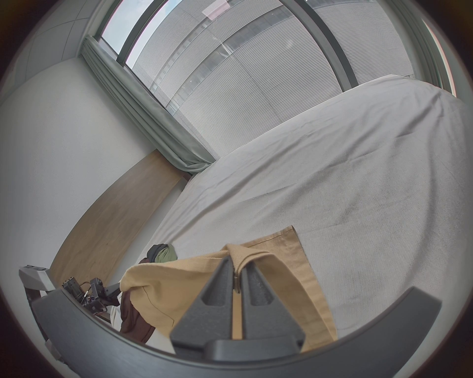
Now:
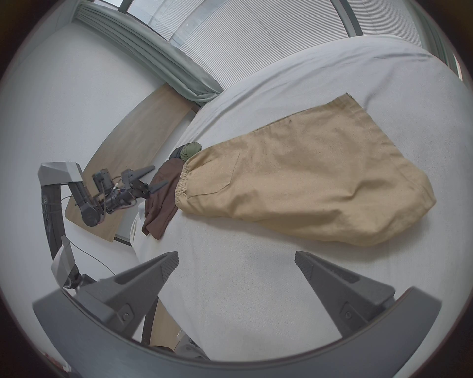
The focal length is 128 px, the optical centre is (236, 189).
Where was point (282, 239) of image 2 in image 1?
out of view
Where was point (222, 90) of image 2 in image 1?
[214, 160]
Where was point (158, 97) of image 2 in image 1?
[147, 165]
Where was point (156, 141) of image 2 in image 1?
[141, 217]
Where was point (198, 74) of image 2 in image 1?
[189, 144]
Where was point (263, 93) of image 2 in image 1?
[250, 201]
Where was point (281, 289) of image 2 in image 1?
out of view
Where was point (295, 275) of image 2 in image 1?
out of view
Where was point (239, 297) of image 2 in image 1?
out of view
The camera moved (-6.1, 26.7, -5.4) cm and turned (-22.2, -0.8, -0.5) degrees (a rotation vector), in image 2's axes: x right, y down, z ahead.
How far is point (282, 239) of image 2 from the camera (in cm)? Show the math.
Match in image 1: out of view, so can't triangulate
Depth by eye ≈ 15.8 cm
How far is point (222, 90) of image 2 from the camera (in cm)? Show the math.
Match in image 1: (214, 160)
Lens distortion: too large to triangulate
Depth by eye ≈ 109.7 cm
